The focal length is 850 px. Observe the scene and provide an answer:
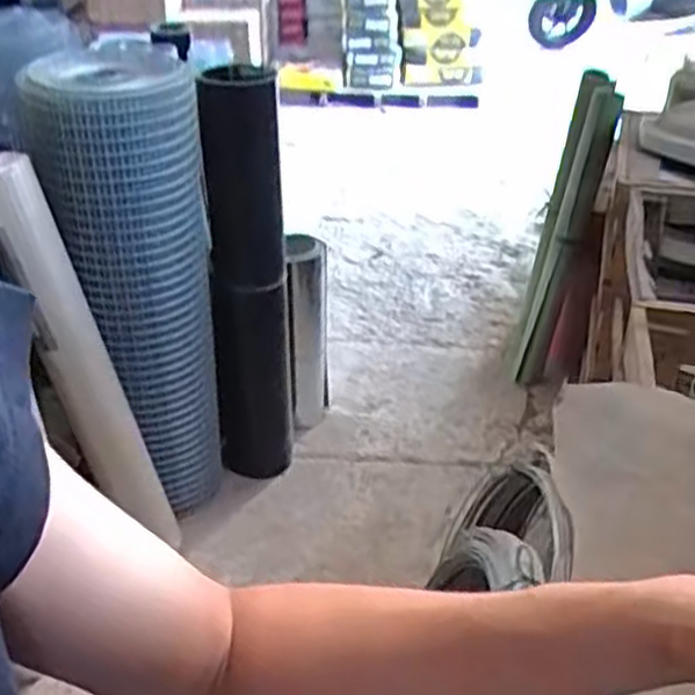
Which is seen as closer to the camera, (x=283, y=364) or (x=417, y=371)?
(x=283, y=364)

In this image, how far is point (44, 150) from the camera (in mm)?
1648

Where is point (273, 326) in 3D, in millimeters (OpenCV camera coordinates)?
(-190, -53, 2158)

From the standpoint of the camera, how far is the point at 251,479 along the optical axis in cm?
230.3

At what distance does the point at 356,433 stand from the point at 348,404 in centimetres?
14.3

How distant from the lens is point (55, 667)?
0.365 metres

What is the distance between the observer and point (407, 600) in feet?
1.211

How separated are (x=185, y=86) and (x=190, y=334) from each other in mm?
516

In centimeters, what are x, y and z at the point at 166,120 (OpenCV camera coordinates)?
(-35.0, -44.0, 163.5)

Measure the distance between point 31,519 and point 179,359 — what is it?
5.130ft

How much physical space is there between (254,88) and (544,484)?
3.314 ft

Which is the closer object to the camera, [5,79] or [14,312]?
[14,312]

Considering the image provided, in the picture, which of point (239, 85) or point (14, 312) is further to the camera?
point (239, 85)

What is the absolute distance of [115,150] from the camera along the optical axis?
5.174ft

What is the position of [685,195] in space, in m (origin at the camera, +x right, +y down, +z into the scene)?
(0.727, -0.327, 1.816)

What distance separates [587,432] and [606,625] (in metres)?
0.452

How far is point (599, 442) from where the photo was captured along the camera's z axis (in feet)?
2.395

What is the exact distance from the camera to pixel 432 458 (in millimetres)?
2457

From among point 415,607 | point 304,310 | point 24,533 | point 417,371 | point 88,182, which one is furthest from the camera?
point 417,371

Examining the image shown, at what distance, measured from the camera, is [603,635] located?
1.034 ft

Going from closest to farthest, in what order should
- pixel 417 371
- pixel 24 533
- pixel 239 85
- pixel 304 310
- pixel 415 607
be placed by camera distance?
pixel 24 533, pixel 415 607, pixel 239 85, pixel 304 310, pixel 417 371

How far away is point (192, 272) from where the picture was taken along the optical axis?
5.915ft

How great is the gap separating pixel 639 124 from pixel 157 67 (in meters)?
1.190
